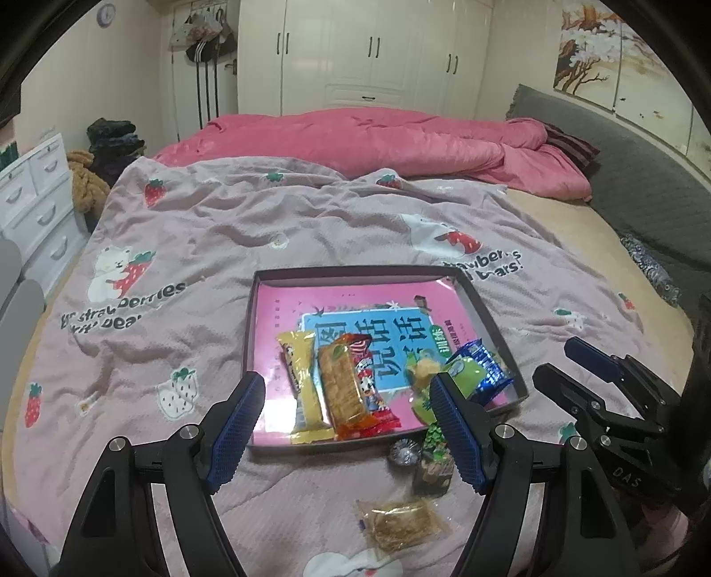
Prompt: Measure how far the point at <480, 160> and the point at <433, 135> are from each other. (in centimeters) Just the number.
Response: 19.7

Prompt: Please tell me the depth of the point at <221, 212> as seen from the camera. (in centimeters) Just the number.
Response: 46.6

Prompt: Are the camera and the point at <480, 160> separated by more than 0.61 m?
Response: yes

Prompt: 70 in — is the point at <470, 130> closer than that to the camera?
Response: yes

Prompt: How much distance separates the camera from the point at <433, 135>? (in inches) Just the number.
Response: 30.7

